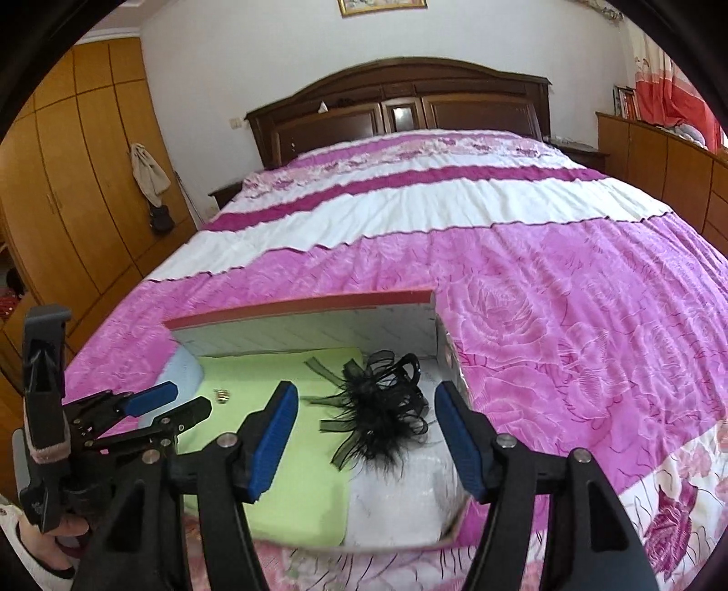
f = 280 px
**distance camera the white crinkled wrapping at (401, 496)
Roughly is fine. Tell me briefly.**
Around 159 millimeters.

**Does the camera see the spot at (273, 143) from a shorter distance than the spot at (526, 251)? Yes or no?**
No

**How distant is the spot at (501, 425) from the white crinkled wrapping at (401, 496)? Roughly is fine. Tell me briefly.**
Close to 87 millimeters.

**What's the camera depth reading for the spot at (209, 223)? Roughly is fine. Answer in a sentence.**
It's about 857 millimeters away.

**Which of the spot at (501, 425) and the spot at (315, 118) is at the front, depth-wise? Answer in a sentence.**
The spot at (501, 425) is the nearer one.

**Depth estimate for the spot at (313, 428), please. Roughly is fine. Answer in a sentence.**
It's 214 millimeters away.

